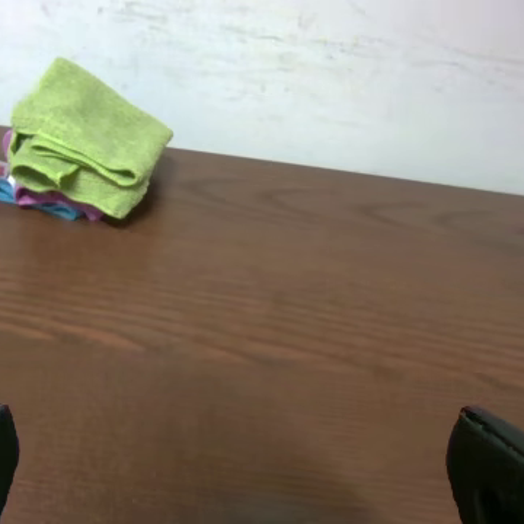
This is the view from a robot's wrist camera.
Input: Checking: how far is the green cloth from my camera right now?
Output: 41.0 centimeters.
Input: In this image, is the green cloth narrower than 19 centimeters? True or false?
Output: True.
